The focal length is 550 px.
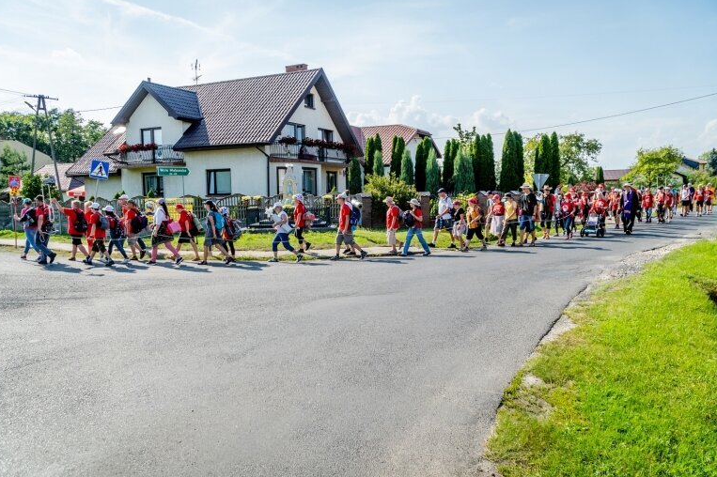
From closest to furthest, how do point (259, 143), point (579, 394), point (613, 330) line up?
point (579, 394), point (613, 330), point (259, 143)

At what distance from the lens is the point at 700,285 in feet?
33.3

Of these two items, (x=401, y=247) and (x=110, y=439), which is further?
(x=401, y=247)

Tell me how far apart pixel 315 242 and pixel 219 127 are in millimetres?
13775

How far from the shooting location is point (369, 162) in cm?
3718

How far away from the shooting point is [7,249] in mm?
18810

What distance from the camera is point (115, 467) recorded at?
12.7ft

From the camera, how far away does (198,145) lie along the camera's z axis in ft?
94.4

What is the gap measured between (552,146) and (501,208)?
76.7 ft

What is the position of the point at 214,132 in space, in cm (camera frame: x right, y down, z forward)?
(-769, -565, 2931)

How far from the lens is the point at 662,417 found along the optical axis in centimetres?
475

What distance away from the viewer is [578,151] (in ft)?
194

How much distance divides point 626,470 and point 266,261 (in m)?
12.0

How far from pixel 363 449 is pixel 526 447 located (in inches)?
49.0

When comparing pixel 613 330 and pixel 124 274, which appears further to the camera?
pixel 124 274

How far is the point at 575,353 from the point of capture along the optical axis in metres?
6.04

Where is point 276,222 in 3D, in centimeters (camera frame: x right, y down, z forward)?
(-220, -44, 1471)

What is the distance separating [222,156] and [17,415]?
1012 inches

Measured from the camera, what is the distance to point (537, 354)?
6171mm

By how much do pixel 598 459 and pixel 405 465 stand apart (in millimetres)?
1444

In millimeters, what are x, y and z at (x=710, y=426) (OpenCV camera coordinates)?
(3073, 1643, 4796)

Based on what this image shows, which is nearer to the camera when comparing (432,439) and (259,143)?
(432,439)

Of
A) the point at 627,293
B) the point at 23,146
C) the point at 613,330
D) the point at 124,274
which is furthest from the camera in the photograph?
the point at 23,146
